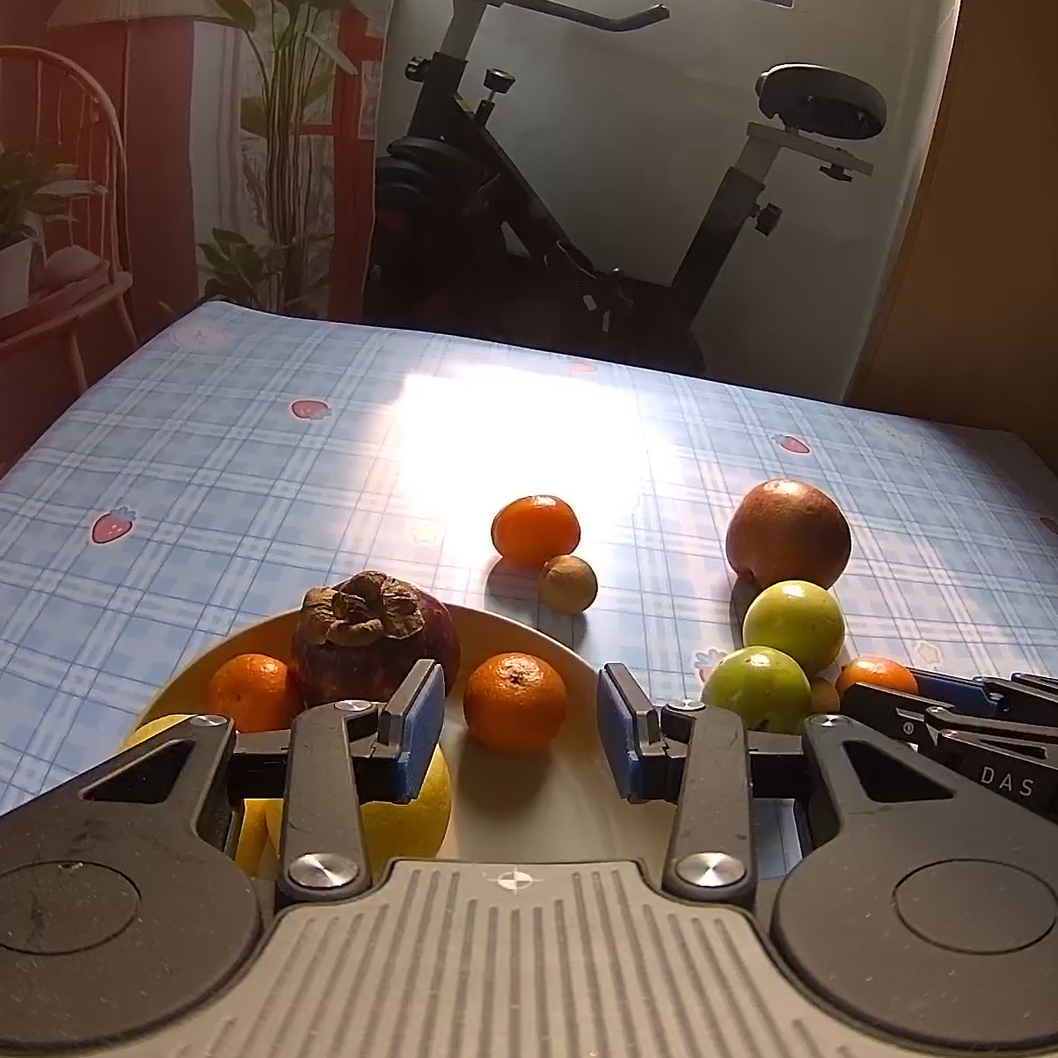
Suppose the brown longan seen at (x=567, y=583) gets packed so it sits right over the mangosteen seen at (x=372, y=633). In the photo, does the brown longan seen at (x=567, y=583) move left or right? left
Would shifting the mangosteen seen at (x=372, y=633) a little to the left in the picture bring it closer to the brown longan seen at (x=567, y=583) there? no
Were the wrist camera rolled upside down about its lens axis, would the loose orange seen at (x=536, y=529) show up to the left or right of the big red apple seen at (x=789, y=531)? right
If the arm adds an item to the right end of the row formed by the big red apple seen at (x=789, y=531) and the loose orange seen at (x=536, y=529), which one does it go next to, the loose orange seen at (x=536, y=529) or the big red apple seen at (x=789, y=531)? the big red apple
